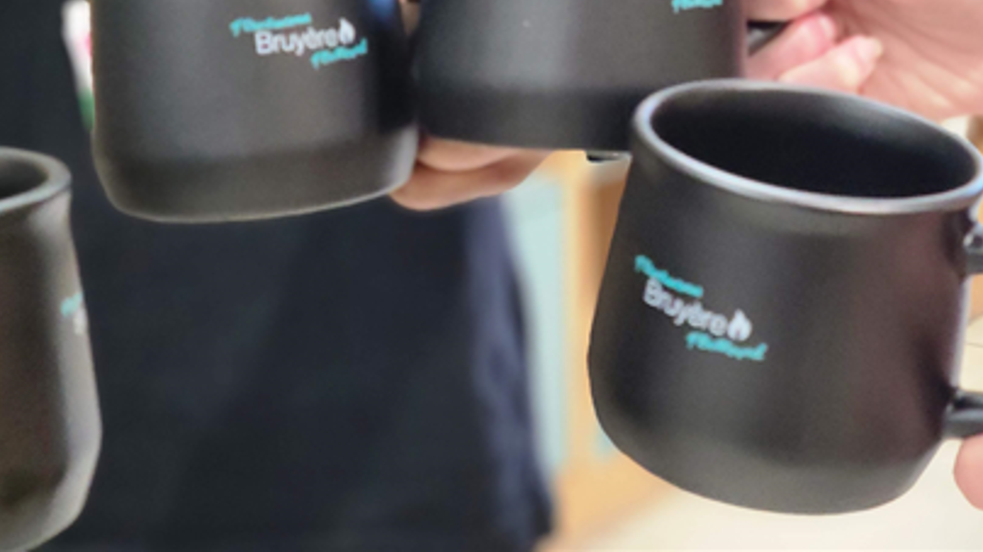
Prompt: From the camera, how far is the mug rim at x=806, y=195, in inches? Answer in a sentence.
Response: From where the picture was taken, the mug rim at x=806, y=195 is about 18.4in away.

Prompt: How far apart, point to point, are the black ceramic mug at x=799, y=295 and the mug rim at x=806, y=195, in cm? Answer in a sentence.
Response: The mug rim at x=806, y=195 lies at a distance from the black ceramic mug at x=799, y=295 of about 2.4cm.

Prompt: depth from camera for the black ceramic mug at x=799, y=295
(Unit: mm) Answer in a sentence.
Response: In camera coordinates, the black ceramic mug at x=799, y=295 has a depth of 472mm.

